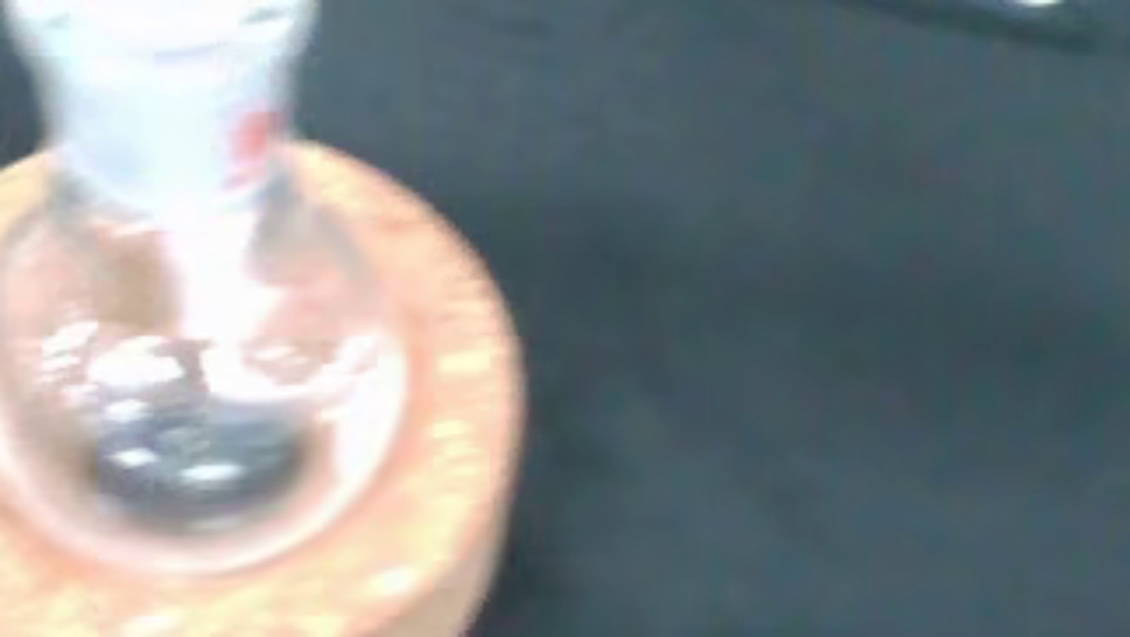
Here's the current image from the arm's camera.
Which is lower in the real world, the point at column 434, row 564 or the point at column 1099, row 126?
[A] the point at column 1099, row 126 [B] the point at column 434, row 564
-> [A]
